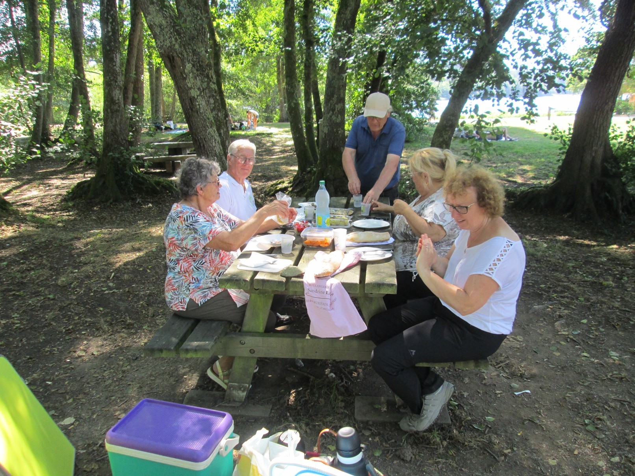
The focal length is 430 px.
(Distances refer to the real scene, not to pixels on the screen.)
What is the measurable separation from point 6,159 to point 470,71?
7.21 m

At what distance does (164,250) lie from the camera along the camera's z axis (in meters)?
5.61

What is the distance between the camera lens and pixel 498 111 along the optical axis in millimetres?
5887

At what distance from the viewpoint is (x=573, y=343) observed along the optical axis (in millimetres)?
3465

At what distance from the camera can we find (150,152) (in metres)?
10.6

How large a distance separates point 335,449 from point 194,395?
99 centimetres

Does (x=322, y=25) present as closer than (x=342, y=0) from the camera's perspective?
No

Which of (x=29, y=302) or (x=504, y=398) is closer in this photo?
(x=504, y=398)

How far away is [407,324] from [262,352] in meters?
0.92

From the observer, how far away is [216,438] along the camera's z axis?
1.85m

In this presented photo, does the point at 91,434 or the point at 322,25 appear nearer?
the point at 91,434

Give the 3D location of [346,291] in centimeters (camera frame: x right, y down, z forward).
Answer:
(17, 30, 242)

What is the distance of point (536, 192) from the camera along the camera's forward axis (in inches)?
278

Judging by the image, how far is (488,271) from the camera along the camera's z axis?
2.07 m

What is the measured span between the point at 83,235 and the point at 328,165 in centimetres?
380

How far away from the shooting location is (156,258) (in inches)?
208

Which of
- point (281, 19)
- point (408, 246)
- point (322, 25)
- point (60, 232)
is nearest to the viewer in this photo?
point (408, 246)

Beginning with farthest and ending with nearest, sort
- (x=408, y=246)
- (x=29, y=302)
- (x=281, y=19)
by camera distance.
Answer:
(x=281, y=19) > (x=29, y=302) > (x=408, y=246)

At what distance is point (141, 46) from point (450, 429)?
1279 cm

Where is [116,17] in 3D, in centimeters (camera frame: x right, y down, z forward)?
(-353, -386, 752)

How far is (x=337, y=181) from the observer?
6.86 m

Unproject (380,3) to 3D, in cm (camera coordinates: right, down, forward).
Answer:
(104, -388, 711)

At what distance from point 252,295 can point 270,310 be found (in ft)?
0.72
